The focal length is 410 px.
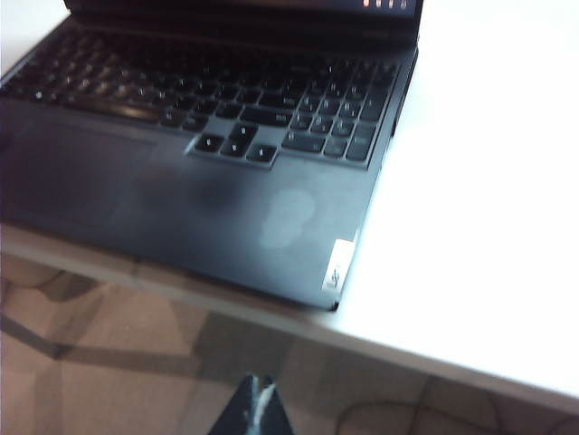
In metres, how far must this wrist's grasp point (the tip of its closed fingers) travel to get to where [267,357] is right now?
0.935

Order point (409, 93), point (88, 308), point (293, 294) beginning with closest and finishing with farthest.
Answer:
1. point (293, 294)
2. point (409, 93)
3. point (88, 308)

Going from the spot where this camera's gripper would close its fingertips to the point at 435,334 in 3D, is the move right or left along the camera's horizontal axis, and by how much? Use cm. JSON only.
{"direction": "right", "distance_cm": 8.5}

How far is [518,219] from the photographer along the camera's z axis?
0.257 m

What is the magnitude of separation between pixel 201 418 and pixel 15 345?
1.773 feet

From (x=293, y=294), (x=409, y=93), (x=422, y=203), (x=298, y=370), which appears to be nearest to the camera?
(x=293, y=294)

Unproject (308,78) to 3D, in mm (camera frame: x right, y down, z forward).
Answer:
(11, -111, 331)

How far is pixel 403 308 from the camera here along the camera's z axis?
0.763ft

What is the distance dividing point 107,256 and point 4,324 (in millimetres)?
874

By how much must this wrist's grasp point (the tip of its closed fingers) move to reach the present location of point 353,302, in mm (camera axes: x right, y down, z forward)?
(43, 13, 142)

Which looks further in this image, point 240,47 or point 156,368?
point 156,368

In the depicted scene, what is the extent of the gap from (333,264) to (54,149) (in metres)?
0.233

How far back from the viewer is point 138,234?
260 mm

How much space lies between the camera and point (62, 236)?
269mm

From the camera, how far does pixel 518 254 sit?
0.244m

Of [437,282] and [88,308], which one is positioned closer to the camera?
[437,282]

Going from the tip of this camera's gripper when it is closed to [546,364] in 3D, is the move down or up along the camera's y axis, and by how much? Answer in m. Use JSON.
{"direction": "down", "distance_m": 0.037}

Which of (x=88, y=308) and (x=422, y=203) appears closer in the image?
(x=422, y=203)

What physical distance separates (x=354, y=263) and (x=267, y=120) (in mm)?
129

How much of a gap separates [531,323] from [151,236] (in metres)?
0.223

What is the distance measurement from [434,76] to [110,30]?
30.9cm

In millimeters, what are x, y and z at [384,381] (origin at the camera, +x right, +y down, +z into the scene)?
(202, 370, 923)

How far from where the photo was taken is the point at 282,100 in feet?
1.048

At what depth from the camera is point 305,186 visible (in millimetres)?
267

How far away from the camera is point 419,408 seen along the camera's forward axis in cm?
88.6

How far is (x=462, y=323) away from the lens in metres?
0.224

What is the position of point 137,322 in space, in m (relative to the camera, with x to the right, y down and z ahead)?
(-0.403, 0.272, 1.063)
